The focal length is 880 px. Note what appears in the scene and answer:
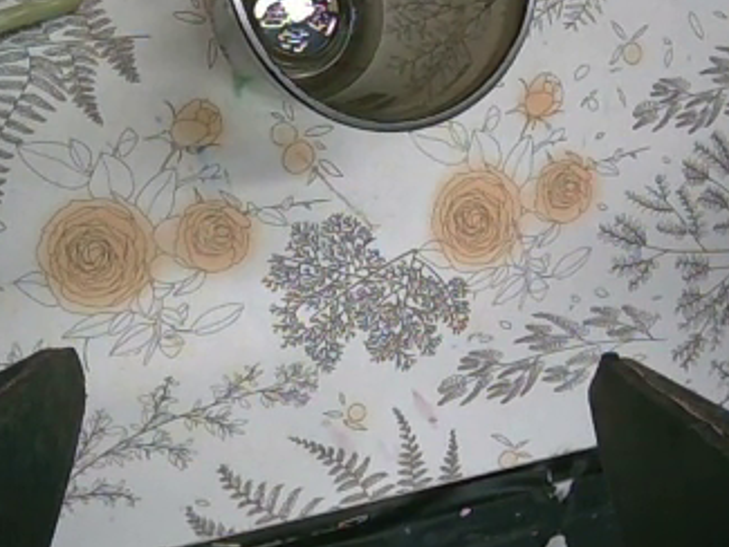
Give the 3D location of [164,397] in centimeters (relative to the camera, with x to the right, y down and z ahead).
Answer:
(-7.3, 4.5, 31.9)

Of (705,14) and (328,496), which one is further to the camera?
(705,14)

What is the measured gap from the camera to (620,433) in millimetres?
138

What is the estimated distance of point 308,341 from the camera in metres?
0.34

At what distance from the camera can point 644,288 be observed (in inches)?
15.23

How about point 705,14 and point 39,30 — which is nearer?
point 39,30

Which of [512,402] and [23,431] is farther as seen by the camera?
[512,402]

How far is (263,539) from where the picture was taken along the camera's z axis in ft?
1.12

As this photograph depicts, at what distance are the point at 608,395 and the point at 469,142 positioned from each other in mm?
216

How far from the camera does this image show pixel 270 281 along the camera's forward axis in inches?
12.88

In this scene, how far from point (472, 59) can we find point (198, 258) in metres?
0.12

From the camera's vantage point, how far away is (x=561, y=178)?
36.5 centimetres

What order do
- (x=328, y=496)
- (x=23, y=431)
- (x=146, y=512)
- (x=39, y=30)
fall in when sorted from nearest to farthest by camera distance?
(x=23, y=431)
(x=39, y=30)
(x=146, y=512)
(x=328, y=496)

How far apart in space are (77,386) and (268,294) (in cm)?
17.9

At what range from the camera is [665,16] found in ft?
1.22

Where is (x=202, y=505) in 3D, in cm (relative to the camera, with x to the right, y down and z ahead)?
(-6.1, 8.7, 33.0)

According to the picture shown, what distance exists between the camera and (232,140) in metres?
0.32

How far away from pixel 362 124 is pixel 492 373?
0.16 meters

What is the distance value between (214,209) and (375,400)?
99mm

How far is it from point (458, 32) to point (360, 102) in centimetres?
4.1

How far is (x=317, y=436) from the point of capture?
34.2 centimetres

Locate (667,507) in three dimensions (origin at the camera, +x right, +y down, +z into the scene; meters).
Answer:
(0.041, 0.031, 0.118)

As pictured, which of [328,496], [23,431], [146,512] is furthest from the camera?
[328,496]
